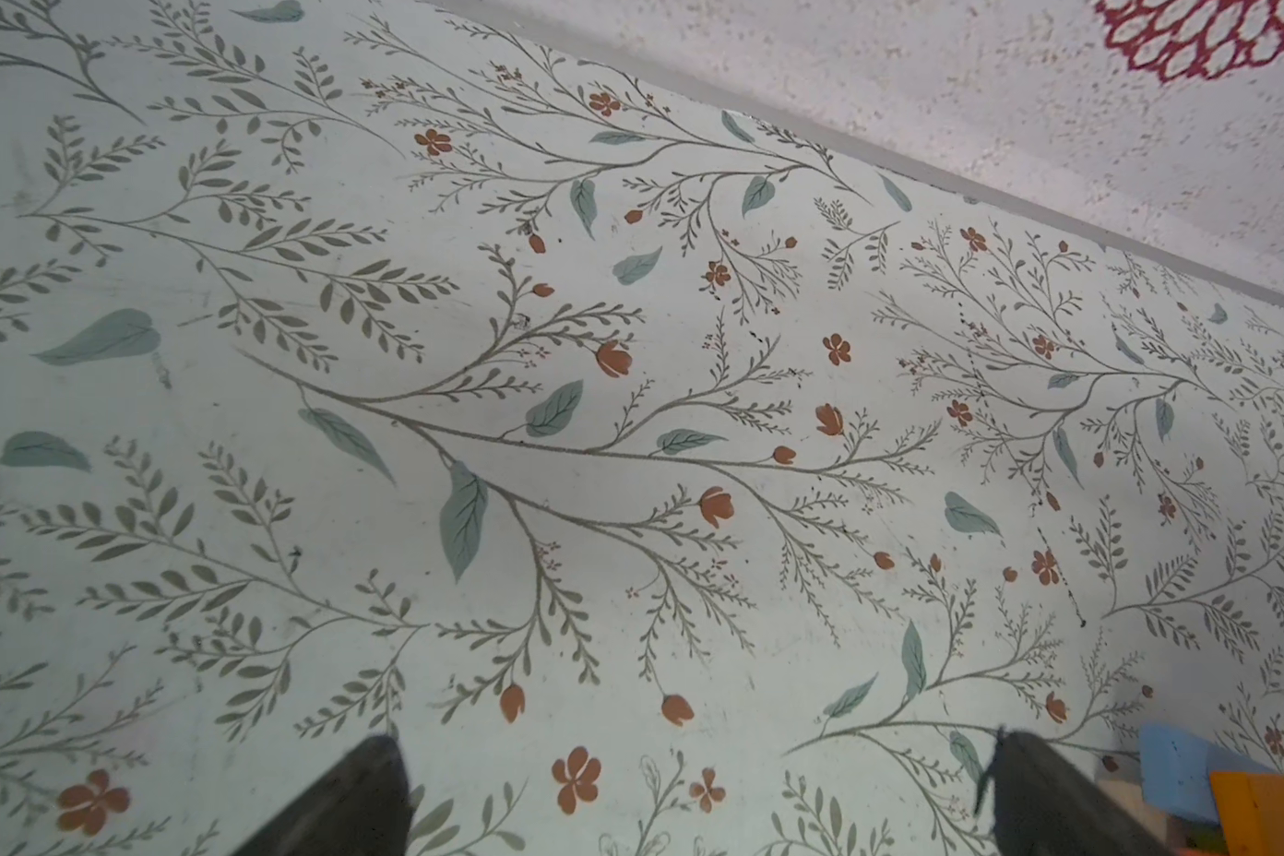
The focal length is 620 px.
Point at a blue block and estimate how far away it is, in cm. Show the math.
Pixel: (1180, 759)
Edges: (1179, 817), (1211, 743)
Size in pixels = √((1211 - 1179)² + (817 - 743)²) = 81 px
Actual size ≈ 3.3 cm
Distance from the camera = focal length × actual size / size in pixels = 620 × 3.3 / 81 = 25.3 cm
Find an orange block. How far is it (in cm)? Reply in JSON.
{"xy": [1266, 828], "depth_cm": 23.3}
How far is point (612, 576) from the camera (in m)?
0.24
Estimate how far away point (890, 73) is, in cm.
40.1
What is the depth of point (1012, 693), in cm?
27.2
